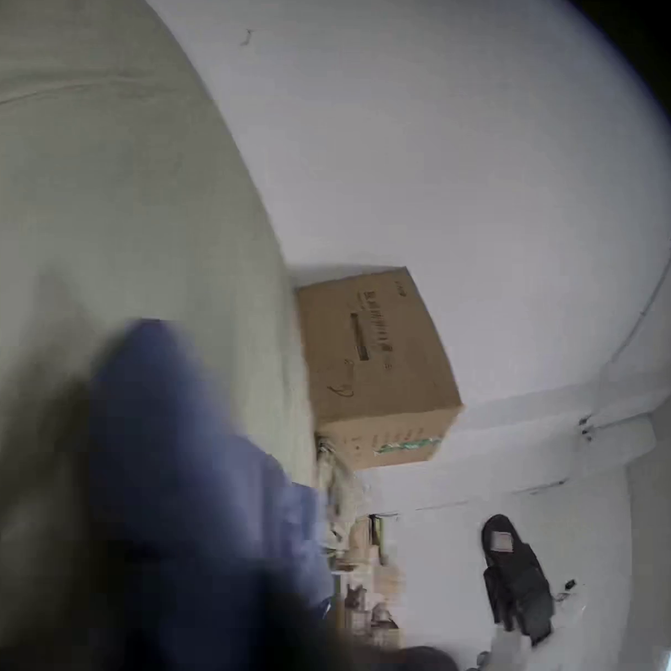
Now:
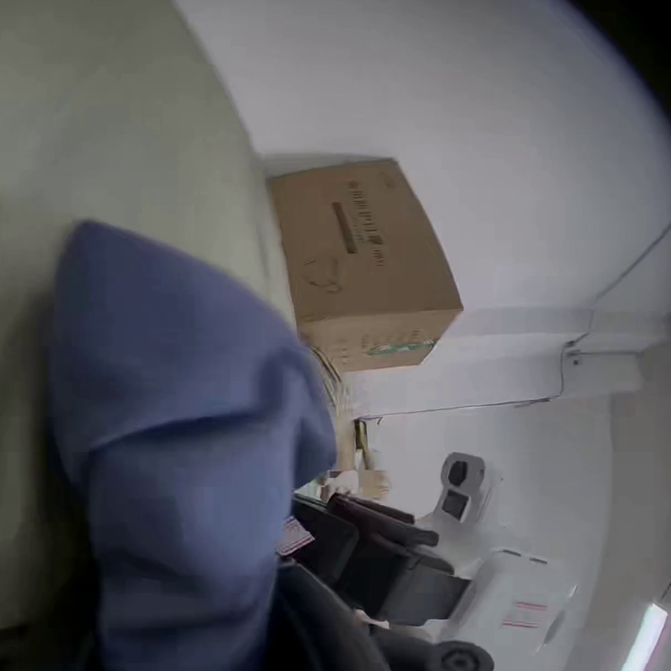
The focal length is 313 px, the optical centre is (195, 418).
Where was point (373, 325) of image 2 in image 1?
[381, 425]
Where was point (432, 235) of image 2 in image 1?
[436, 340]
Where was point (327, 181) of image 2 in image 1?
[347, 292]
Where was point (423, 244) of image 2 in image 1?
[428, 350]
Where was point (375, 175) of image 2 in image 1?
[389, 285]
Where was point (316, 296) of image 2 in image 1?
[333, 400]
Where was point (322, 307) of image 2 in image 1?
[338, 410]
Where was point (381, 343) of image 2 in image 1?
[390, 441]
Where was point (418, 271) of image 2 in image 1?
[422, 375]
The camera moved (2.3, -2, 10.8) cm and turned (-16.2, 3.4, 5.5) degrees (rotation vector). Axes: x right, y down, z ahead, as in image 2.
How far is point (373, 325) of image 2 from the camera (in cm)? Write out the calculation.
Same point in image 1: (381, 425)
Lens distortion: too large to triangulate
Depth by eye ≈ 75.3 cm
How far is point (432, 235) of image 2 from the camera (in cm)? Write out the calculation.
Same point in image 1: (436, 340)
Lens distortion: too large to triangulate
Depth by eye ≈ 61.7 cm
